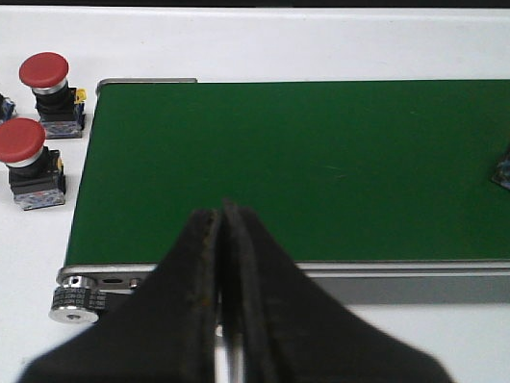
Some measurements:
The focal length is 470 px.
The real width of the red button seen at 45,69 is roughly 37 mm.
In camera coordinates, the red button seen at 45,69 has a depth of 372 mm.
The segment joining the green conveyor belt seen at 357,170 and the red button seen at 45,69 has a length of 247 mm.
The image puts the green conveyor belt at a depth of 322 mm.
